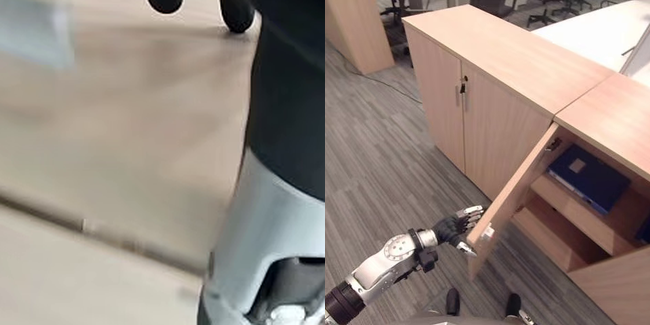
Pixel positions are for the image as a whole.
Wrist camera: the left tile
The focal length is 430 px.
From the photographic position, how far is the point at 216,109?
0.122m

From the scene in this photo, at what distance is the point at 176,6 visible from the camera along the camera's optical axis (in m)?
0.179

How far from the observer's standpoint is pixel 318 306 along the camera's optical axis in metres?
0.085

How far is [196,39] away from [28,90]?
0.276 ft

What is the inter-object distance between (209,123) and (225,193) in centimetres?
2.7

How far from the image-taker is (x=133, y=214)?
0.351 ft

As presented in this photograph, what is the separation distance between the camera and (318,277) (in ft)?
0.262

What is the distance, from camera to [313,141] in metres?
0.063

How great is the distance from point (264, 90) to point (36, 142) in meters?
0.059

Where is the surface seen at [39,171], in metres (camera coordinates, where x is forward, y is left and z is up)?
(0.110, 0.027, -0.002)

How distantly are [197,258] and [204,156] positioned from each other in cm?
2.4

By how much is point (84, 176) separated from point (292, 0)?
0.223 feet

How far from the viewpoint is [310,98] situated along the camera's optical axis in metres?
0.059

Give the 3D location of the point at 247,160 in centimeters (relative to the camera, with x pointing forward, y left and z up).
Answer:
(7.7, -1.5, 0.0)

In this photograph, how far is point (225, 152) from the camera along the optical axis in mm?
103

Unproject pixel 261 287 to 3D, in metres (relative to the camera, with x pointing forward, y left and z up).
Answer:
(0.085, -0.019, -0.025)

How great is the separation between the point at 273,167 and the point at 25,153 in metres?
0.062

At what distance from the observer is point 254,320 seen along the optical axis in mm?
89
